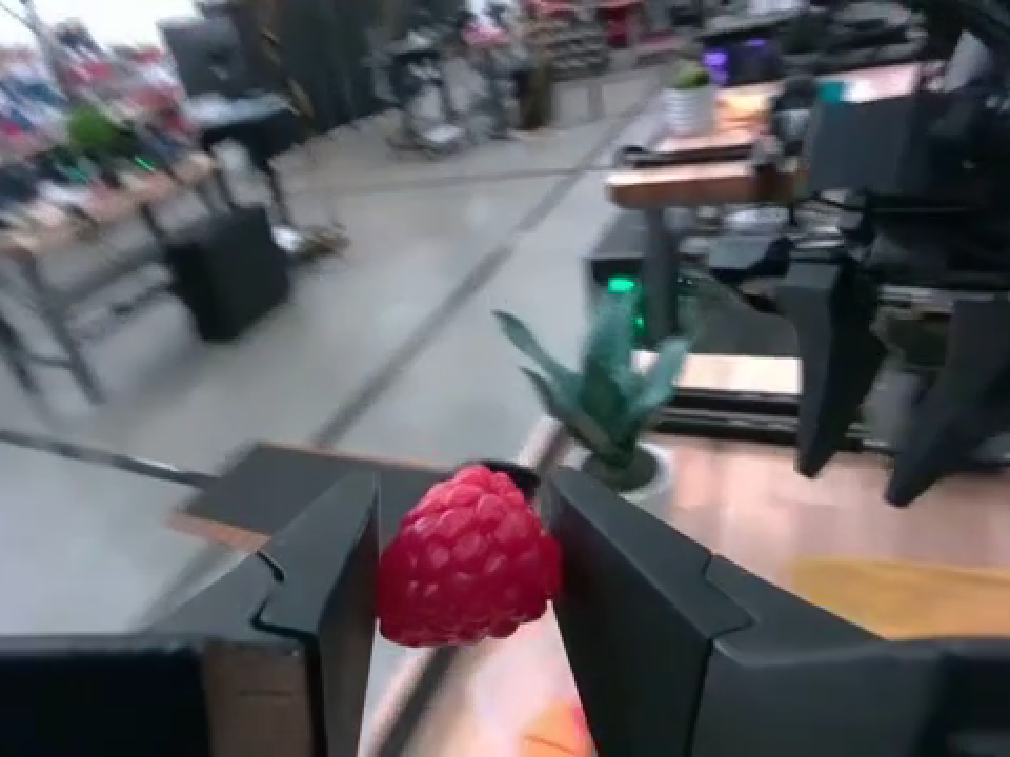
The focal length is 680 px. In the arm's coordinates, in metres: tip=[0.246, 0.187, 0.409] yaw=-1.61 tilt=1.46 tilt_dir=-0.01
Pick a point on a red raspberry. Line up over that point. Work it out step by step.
Red raspberry: at (466, 556)
Where the gripper would land: (473, 503)
Gap right in the image ≈ -0.001 m
Gap up in the image ≈ -0.017 m
Image right, in the arm's axes = (cos(yaw), sin(yaw)) = (cos(-1.61), sin(-1.61)) = (-0.039, -0.999)
Image up, in the arm's axes = (-sin(yaw), cos(yaw)) = (0.999, -0.039)
Move = gap right × image right + gap up × image up = -0.001 × (-0.039, -0.999) + (-0.017) × (0.999, -0.039) = (-0.017, 0.002) m
Target = tip + move = (0.246, 0.187) + (-0.017, 0.002) = (0.229, 0.189) m
Length of the move = √((-0.017)² + 0.002²) = 0.017 m
Lined up already (within 0.02 m)? 0.017 < 0.02, so yes
